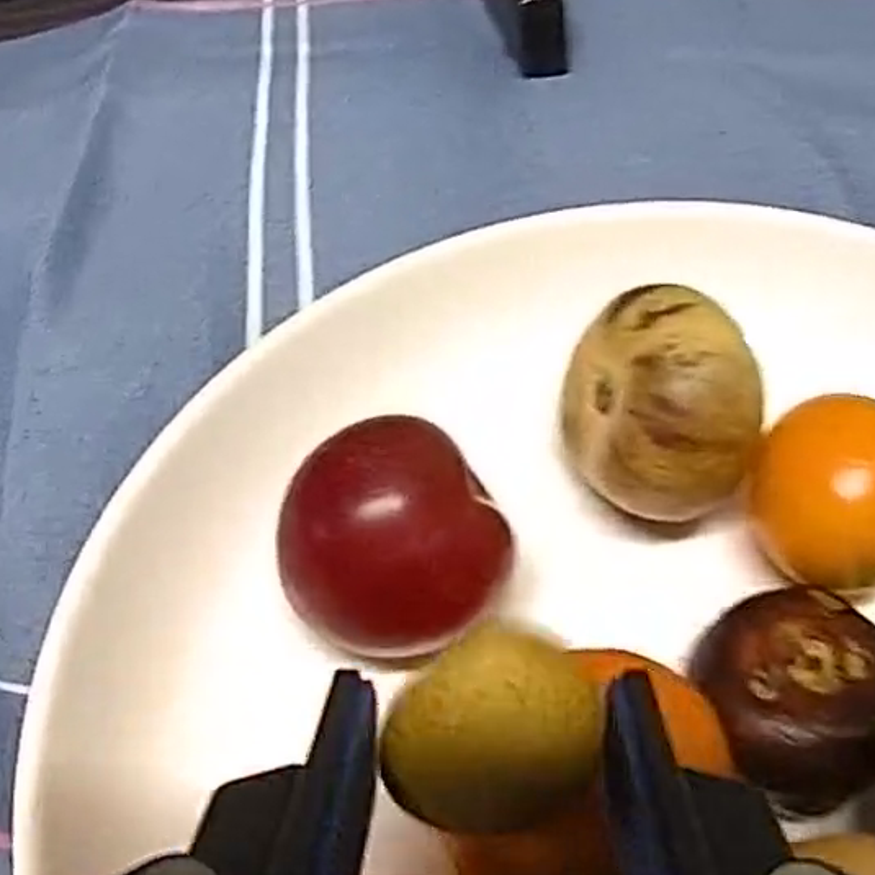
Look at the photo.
Which side of the frame, left or right, would you cut away to lose the tan mottled fruit at pixel <661, 403> while keeping the yellow-green fruit at pixel <494, 730>?
A: right B: left
Answer: A
Which is horizontally closer to the image's right edge, the orange fruit at pixel <841, 493> or the tan mottled fruit at pixel <661, 403>?
A: the orange fruit B: the tan mottled fruit
Answer: A
If a fog effect that thickens with distance were added to this image, which of the red plum at pixel <388, 537> or the yellow-green fruit at pixel <494, 730> would stay more clearly visible?
A: the red plum B: the yellow-green fruit
Answer: B
If the robot collected items in top-down order as shown in the photo, which of the red plum at pixel <388, 537> or the tan mottled fruit at pixel <661, 403> would be collected later?
A: the red plum B: the tan mottled fruit
Answer: A
Where should a highlight box go to cover the white plate at pixel <159, 583>, left or right?
A: left B: right
Answer: A
To approach the yellow-green fruit at pixel <494, 730> from the side facing the orange fruit at pixel <841, 493>, do I come in from the left or right, in the camera view?
A: right B: left
Answer: A
